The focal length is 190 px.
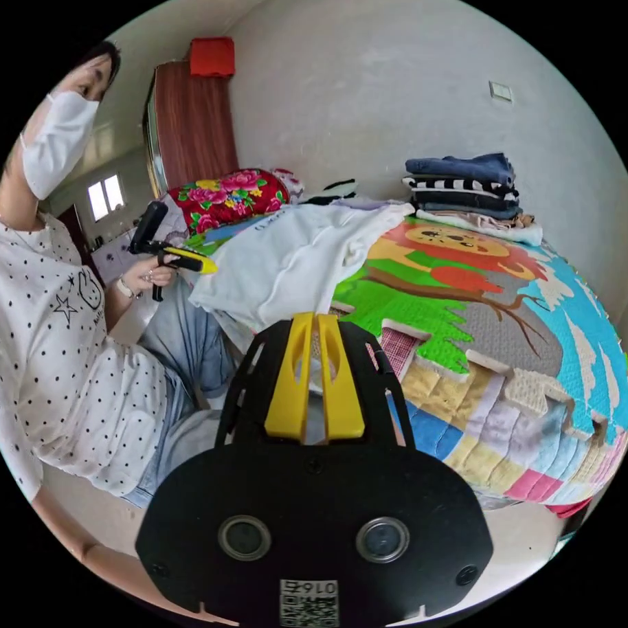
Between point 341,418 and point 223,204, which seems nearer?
point 341,418

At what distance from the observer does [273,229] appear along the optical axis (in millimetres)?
504

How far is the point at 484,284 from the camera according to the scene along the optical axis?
0.238m

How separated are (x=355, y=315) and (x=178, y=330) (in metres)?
0.677

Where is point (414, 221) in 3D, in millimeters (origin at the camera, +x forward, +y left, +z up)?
(670, -406, 375)

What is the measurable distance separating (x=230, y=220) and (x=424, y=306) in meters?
1.272

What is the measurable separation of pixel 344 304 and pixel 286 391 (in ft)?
0.650

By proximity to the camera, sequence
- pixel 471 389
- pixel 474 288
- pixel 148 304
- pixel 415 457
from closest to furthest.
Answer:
1. pixel 415 457
2. pixel 471 389
3. pixel 474 288
4. pixel 148 304

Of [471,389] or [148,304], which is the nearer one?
[471,389]

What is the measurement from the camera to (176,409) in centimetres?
37.6

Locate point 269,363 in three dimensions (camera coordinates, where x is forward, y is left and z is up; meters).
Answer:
(0.082, 0.020, -0.021)

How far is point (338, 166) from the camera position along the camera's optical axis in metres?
1.228

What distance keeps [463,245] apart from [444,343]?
40.2 cm

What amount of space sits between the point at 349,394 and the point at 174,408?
512mm

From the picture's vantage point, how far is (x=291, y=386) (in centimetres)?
7.3

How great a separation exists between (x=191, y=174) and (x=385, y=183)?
1.855 metres

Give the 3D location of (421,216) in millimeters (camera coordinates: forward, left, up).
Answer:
(726, -481, 437)

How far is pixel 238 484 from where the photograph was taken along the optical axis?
0.038m

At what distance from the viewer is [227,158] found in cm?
163.5

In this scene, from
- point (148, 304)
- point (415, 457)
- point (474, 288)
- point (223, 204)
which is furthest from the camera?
point (223, 204)

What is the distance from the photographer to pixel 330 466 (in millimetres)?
44

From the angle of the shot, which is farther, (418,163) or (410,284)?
(418,163)

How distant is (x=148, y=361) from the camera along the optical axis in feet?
1.237
